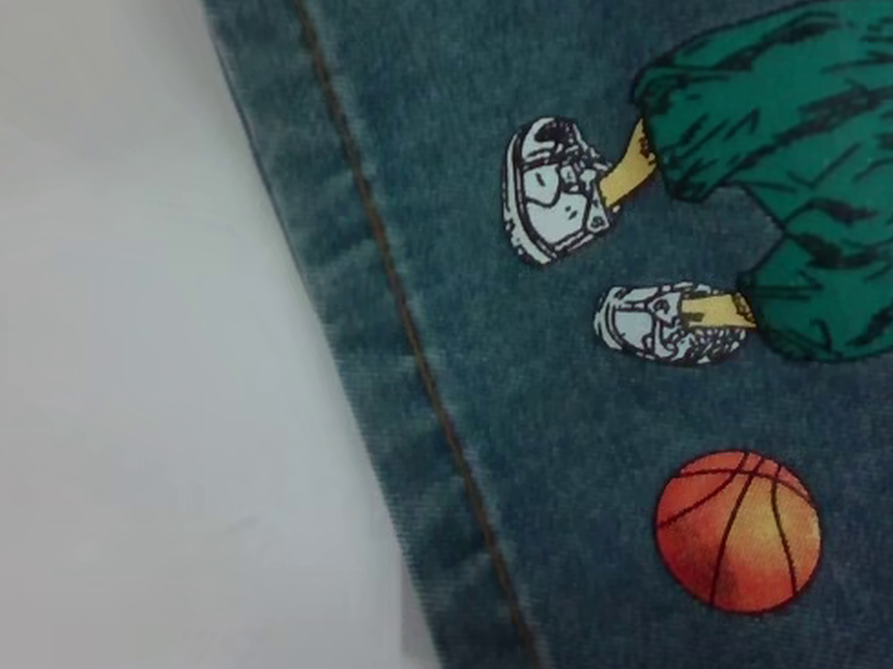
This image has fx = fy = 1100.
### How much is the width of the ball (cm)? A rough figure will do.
3cm.

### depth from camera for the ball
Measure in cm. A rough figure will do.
19cm.

